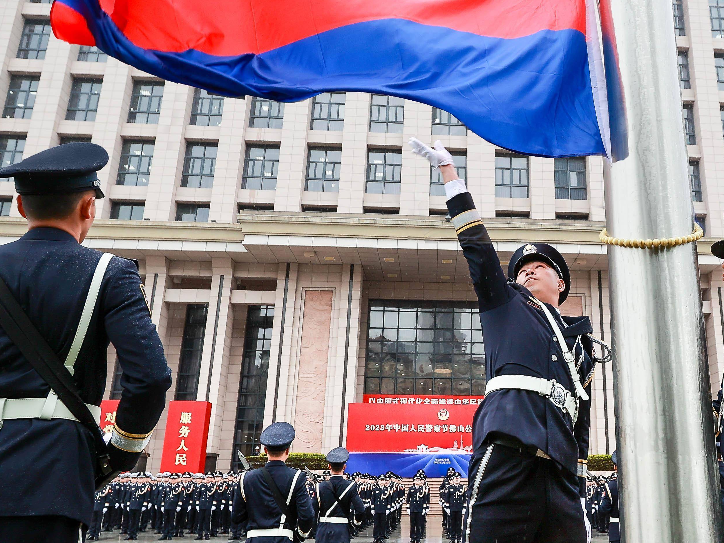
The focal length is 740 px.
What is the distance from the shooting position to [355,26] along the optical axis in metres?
4.01

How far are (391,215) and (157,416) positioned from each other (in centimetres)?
2630

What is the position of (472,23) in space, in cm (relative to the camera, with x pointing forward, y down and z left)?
(379, -128, -58)

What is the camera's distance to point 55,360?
2.83 meters

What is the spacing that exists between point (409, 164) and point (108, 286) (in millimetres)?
27936

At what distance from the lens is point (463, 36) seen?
3.76 metres

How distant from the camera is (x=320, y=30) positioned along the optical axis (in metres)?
4.11

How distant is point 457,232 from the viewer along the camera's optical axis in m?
3.39

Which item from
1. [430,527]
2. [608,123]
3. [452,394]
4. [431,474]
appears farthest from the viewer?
[452,394]

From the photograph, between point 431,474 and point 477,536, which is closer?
point 477,536

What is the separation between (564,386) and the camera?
350 centimetres

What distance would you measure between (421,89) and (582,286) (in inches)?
1016

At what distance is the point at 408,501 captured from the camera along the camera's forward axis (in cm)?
1956

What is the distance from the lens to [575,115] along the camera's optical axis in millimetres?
3420

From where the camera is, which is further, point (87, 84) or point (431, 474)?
point (87, 84)

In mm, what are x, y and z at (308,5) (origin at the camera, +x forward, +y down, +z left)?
(4186, -1463, 268)

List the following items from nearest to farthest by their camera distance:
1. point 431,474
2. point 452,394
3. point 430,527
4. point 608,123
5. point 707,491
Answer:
1. point 707,491
2. point 608,123
3. point 431,474
4. point 430,527
5. point 452,394

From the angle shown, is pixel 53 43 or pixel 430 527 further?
pixel 53 43

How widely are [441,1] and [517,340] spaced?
1853 millimetres

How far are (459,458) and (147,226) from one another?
1718 cm

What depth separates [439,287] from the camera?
29889 millimetres

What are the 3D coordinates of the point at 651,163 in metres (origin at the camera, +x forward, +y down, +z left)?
(2.74, -0.42, -1.13)

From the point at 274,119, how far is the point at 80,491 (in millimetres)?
30386
